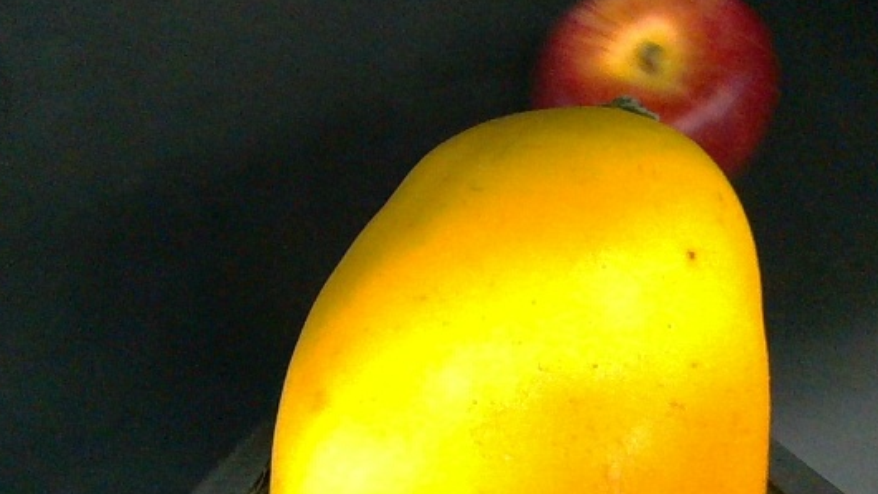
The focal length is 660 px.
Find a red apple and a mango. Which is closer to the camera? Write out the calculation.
Red apple: pixel (656, 57), depth ≈ 21.3 cm
Mango: pixel (525, 353), depth ≈ 6.5 cm
Compare the depths: 6.5 < 21.3
Closer to the camera: mango
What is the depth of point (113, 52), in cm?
34.4
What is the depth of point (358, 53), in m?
0.31
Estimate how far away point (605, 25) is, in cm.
22.0
